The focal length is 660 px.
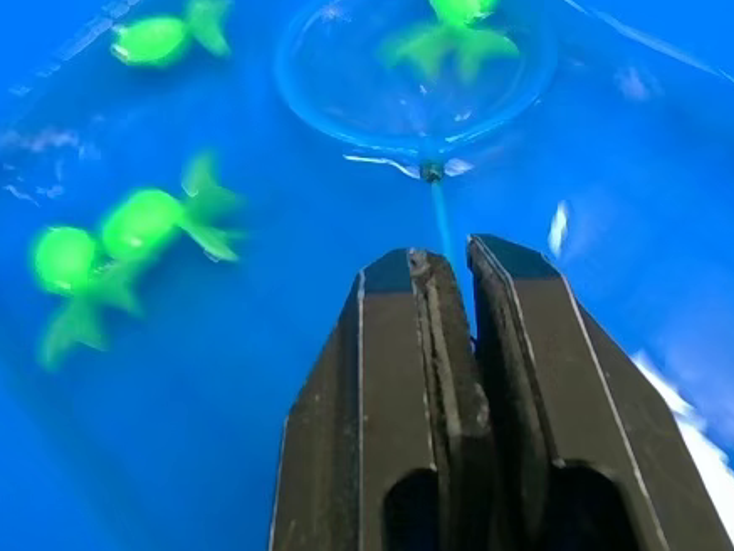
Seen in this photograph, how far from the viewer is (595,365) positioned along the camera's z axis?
0.212 feet

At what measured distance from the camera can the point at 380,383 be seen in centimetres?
6.4

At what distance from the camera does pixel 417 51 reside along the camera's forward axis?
0.562 ft

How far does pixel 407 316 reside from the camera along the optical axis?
71mm

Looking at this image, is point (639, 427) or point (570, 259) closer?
point (639, 427)

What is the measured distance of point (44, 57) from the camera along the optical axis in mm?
192

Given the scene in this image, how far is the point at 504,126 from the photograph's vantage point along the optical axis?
0.160 metres

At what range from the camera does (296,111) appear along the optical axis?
0.570ft

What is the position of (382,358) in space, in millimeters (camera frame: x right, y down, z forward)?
(2, 8, 66)

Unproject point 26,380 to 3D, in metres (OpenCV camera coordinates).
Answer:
(-0.080, 0.024, 0.158)

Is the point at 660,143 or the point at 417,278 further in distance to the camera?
the point at 660,143

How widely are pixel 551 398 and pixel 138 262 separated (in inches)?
5.17

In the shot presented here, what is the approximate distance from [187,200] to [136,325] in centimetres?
3.5

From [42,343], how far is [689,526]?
0.153 metres

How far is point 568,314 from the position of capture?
0.070m

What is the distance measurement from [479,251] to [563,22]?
107 mm

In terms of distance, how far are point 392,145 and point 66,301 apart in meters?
0.091

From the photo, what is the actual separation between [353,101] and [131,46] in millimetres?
76

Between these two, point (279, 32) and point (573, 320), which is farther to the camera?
point (279, 32)

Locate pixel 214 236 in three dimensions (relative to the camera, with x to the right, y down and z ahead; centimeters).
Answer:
(-3.8, -1.0, 16.7)

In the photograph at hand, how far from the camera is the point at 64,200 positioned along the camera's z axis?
0.609ft
